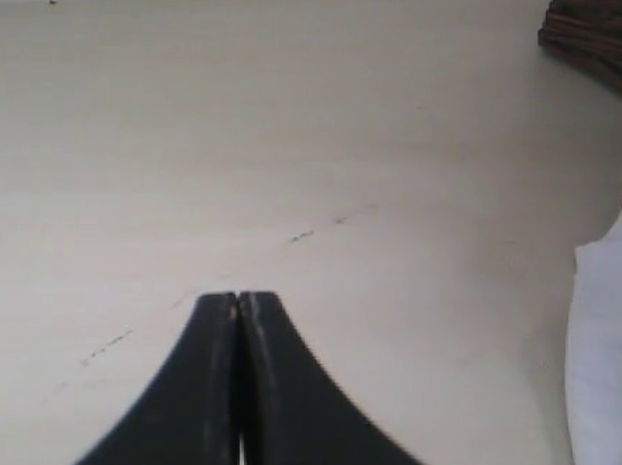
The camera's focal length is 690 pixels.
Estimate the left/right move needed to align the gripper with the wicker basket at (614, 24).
I need to move sideways to line up with the wicker basket at (614, 24), and the move is 0.241 m right.
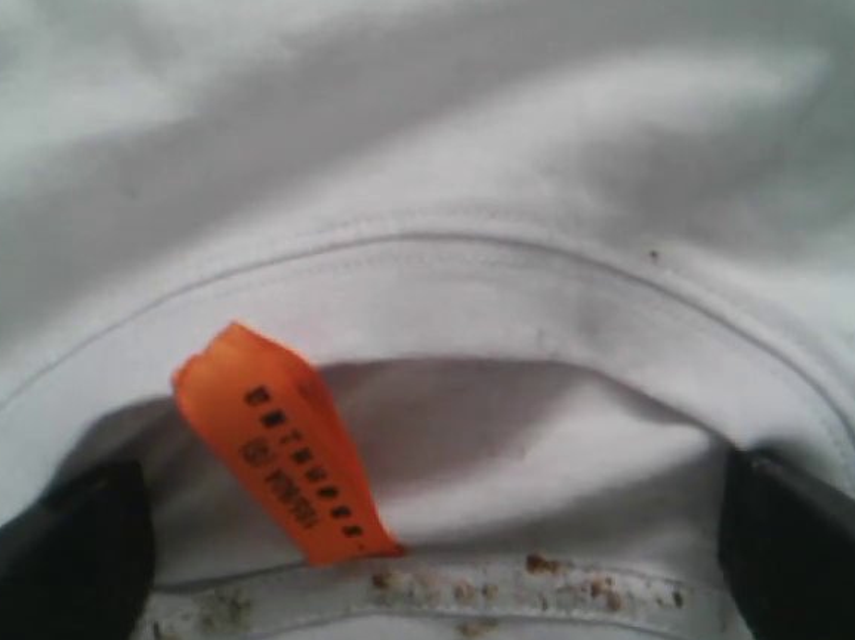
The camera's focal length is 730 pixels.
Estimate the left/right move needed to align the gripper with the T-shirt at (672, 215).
I need to move sideways to line up with the T-shirt at (672, 215), and the move is 0.036 m right.
